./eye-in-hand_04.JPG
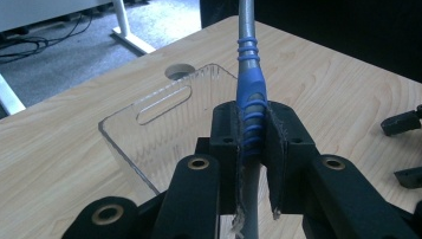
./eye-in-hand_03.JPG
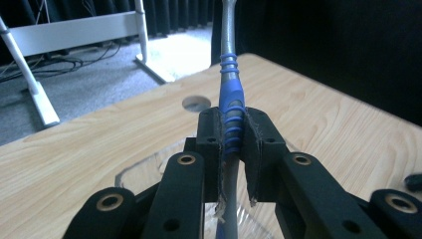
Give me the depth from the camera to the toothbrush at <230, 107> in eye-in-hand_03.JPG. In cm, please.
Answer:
10.5
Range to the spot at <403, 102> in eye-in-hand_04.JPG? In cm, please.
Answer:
36.8
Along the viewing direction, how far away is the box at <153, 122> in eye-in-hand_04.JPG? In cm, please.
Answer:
20.8
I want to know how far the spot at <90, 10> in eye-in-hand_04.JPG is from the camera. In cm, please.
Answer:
205.4
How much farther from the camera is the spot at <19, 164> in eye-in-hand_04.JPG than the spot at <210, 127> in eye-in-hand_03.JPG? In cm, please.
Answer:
20.4
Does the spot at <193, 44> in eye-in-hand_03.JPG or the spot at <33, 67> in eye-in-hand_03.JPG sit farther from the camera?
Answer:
spot at <193, 44> in eye-in-hand_03.JPG
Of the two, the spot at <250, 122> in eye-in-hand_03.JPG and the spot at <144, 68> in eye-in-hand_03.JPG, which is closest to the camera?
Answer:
spot at <250, 122> in eye-in-hand_03.JPG
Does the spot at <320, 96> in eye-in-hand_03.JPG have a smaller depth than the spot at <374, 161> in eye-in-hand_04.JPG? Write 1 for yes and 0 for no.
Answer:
0
